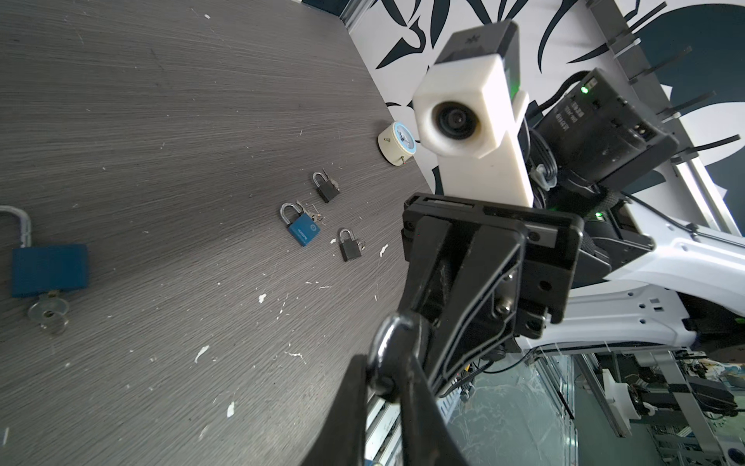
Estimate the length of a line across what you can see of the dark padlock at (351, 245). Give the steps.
True size ≈ 5.1 cm
Edge pixels: (347, 228), (355, 258)
Size in the image = sqrt((355 - 347)^2 + (258 - 228)^2) = 31 px
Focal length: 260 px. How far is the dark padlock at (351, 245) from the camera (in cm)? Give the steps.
Depth = focal length * true size / size in the image = 260 * 5.1 / 31 = 42.8 cm
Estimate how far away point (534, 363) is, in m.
0.739
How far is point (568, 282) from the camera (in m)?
0.134
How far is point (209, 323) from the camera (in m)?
0.274
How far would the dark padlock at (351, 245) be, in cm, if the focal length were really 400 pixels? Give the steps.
Depth = focal length * true size / size in the image = 400 * 5.1 / 31 = 65.8 cm
